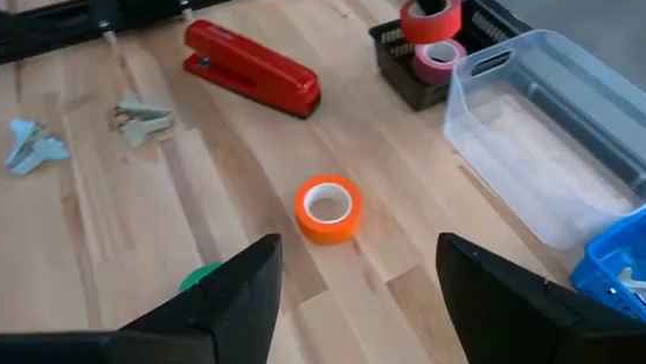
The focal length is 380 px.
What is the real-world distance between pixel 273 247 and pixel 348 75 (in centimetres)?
41.2

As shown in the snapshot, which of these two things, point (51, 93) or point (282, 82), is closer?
point (282, 82)

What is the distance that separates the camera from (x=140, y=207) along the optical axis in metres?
0.37

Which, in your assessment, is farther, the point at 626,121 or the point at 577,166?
the point at 577,166

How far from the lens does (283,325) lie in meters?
0.31

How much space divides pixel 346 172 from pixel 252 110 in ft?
0.46

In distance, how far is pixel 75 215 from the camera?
367 mm

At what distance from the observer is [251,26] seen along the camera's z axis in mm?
534

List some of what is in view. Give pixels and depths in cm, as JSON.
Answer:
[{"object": "orange roll", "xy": [327, 210], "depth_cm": 36.9}]

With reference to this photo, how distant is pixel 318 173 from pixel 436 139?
0.454ft

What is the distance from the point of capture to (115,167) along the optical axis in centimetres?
39.9

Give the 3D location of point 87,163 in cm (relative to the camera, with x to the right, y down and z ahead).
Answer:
(-25.1, -2.0, 40.2)

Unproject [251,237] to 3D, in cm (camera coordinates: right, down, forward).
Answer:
(-6.6, 5.1, 35.4)

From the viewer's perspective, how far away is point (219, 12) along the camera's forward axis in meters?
0.55

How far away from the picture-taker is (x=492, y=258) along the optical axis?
87 millimetres

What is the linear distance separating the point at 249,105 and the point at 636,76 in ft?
6.97

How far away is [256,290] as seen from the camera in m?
0.08

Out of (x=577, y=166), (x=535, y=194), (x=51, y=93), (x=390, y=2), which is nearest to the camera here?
(x=535, y=194)
